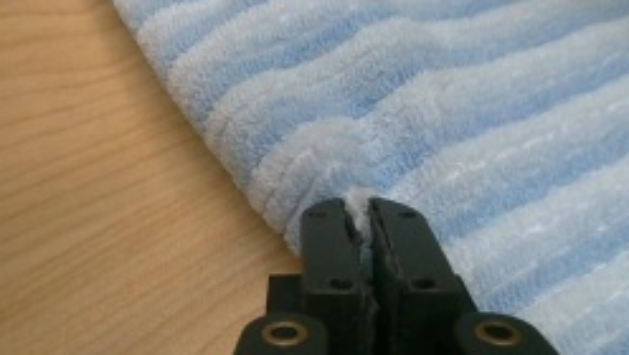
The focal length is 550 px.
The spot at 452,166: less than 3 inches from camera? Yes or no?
no
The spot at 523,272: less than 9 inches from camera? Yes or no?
yes
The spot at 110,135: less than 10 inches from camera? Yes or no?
yes
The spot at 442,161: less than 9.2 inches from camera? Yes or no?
yes
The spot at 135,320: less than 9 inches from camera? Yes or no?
yes
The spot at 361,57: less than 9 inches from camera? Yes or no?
yes
